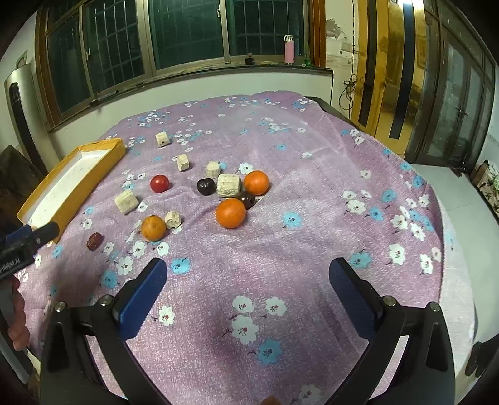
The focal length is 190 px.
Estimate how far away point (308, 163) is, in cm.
28.5
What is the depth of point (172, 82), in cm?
108.7
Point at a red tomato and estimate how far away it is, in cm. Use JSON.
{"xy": [160, 183], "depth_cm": 26.7}
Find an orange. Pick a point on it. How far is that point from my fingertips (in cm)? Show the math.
Where the fingertips would meet: at (248, 258), depth ≈ 12.9 cm
Orange: at (231, 211), depth ≈ 21.0 cm
Forward = object depth - fingertip depth = 21.0 - 12.9 = 8.1 cm
Right of the fingertips ≈ -1.9 cm
Down from the fingertips ≈ -3.0 cm
Distance = √(forward² + right² + down²) = √(8.1² + (-1.9)² + (-3.0)²) = 8.8 cm
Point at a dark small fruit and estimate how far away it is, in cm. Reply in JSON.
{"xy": [205, 184], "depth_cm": 26.0}
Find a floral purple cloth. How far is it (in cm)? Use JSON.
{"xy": [246, 321], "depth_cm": 14.2}
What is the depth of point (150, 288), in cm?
7.9
